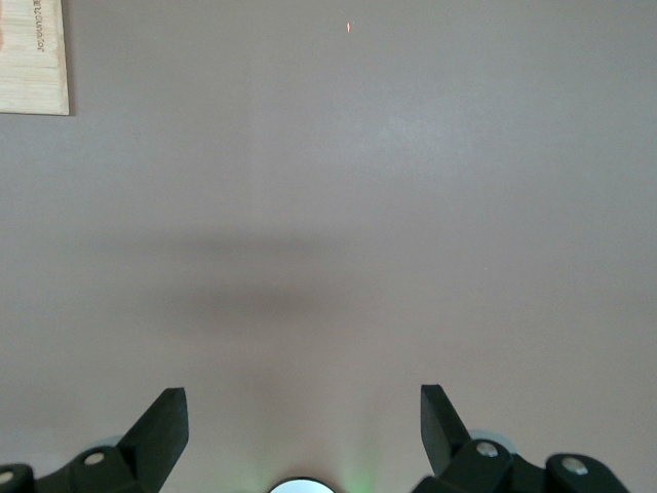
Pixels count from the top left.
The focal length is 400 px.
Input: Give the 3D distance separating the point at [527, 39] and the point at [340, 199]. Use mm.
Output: 348
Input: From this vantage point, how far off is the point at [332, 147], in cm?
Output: 59.3
